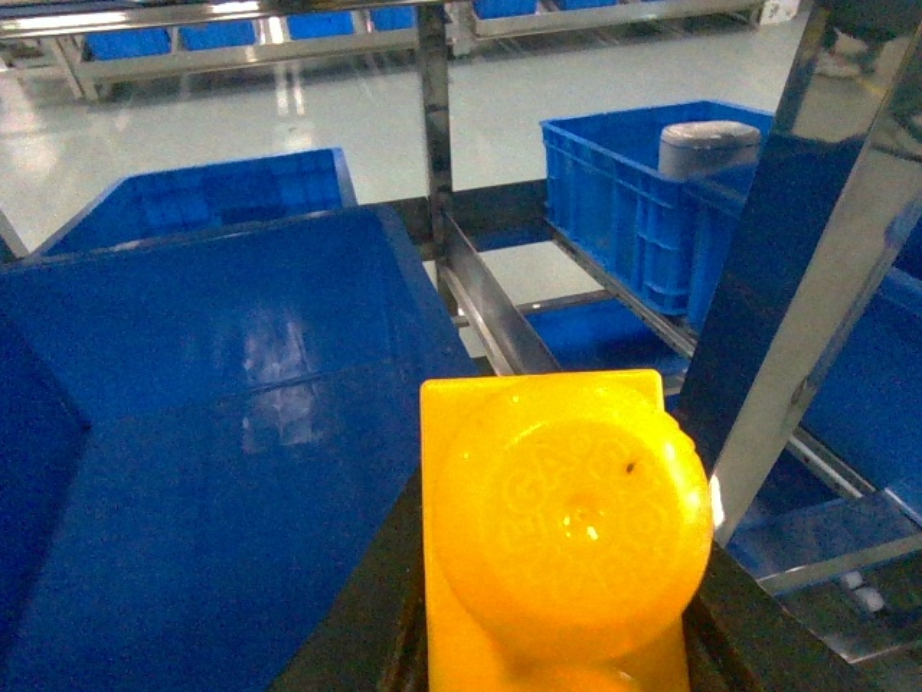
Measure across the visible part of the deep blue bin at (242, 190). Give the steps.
True size ≈ 33.1 cm
Opposite edges: (72, 219), (347, 173)
Apparent size = √((347 − 72)² + (219 − 173)²) = 279 px
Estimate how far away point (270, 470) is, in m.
0.505
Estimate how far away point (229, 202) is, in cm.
91.7
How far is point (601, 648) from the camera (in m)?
0.065
